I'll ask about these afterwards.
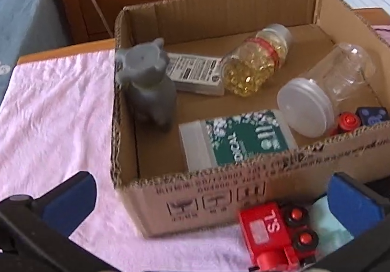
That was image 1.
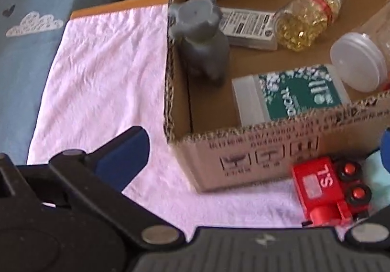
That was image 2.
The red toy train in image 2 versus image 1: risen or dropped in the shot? Risen.
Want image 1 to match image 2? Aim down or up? Down.
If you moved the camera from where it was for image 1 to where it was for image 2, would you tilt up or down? Down.
